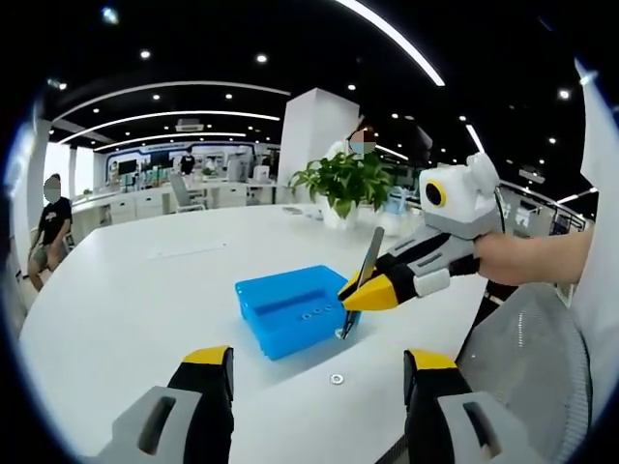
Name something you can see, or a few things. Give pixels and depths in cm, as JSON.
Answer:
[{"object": "container", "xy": [285, 310], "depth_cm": 31.6}]

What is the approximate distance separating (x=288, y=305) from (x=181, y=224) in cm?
66.8

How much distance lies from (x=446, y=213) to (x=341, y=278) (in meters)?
0.212

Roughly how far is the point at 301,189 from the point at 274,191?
46.95 inches

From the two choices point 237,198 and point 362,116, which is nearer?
point 237,198

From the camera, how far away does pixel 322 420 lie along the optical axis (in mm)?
155

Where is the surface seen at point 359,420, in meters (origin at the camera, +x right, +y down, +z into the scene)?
(0.040, 0.176, 0.157)

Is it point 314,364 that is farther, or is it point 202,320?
point 202,320

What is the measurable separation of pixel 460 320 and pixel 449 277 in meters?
0.268

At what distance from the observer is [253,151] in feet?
14.823

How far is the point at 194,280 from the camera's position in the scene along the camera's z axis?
1.177 feet

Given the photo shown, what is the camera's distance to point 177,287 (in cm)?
32.5

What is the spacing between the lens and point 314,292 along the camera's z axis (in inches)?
14.53

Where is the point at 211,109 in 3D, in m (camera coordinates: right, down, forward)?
(-2.441, -3.175, 3.207)

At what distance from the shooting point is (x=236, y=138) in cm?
446.6

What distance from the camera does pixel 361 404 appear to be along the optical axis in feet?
0.577

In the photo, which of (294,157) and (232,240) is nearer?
(232,240)

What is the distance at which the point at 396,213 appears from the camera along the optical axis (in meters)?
0.776
